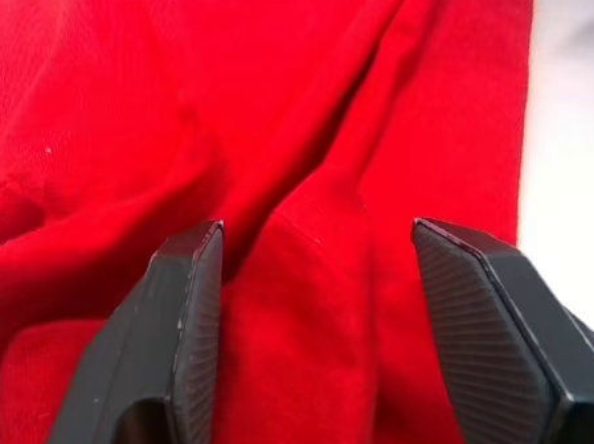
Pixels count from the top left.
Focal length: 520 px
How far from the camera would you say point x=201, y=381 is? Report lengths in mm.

71 mm.

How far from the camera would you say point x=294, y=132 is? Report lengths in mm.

122 mm.

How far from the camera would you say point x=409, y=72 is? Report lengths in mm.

140 mm.

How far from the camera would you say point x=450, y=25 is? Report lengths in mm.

148 mm.

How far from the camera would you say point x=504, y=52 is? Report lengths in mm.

147 mm.

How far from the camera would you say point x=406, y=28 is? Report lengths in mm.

140 mm.

